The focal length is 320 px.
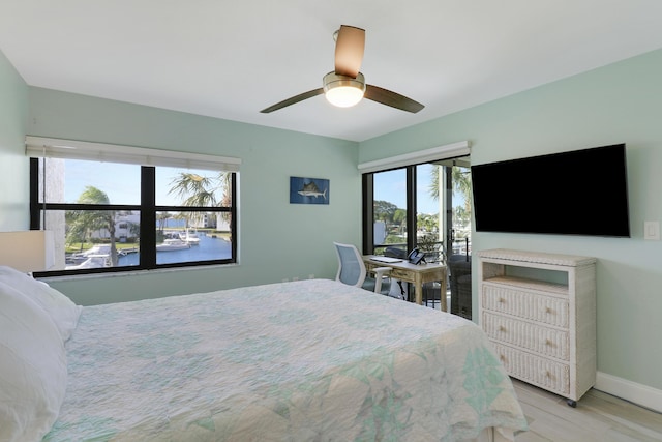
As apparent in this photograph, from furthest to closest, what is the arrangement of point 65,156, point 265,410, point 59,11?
point 65,156 > point 59,11 > point 265,410

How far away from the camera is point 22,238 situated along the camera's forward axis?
199 centimetres

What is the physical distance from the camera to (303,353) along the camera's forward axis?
1373 millimetres

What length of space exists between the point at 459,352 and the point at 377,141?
344 centimetres

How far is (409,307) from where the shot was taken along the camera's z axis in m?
1.99

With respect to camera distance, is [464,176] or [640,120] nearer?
[640,120]

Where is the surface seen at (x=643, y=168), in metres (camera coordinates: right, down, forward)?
(2.18, -0.37, 2.24)

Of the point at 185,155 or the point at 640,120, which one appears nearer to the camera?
the point at 640,120

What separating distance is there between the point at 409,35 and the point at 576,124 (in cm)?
161

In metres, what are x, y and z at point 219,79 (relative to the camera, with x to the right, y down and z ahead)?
(-0.92, -1.17, 2.66)

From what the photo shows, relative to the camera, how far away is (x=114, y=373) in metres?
1.20

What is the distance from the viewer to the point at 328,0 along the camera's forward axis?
5.57 ft

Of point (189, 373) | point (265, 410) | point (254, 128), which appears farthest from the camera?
point (254, 128)

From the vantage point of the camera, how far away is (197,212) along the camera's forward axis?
147 inches

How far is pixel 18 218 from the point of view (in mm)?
2590

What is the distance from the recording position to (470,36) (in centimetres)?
202

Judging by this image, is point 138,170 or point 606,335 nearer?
point 606,335

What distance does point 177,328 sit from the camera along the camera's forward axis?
168 cm

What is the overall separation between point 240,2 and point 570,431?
3.14 metres

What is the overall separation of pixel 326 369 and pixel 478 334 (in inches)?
34.4

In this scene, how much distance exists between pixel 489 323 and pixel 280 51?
2.67 m

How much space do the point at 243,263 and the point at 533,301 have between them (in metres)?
2.92

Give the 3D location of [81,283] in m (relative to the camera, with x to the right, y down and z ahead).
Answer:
(-2.35, 0.58, 3.03)
